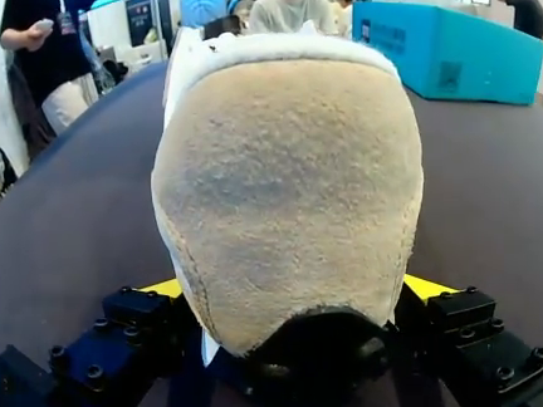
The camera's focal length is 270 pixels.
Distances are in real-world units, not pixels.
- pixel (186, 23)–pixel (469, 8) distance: 5657 mm
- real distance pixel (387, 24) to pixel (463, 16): 163 mm
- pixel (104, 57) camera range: 2696 mm
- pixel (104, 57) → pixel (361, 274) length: 4049 mm
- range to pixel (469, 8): 3251 mm
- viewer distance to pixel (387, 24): 356 mm
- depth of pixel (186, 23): 2491 mm
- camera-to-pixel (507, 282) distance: 107 mm
